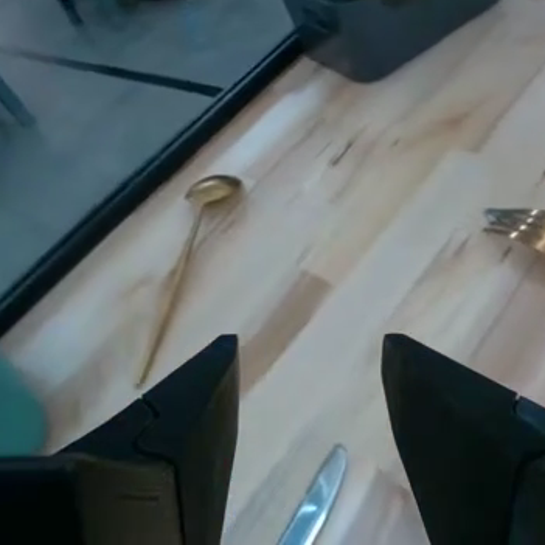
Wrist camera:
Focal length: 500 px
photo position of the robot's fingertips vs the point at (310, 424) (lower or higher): higher
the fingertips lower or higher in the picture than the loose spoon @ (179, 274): lower
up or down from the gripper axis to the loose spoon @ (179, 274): down
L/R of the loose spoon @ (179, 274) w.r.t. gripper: left
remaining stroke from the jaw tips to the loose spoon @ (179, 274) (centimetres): 28.1
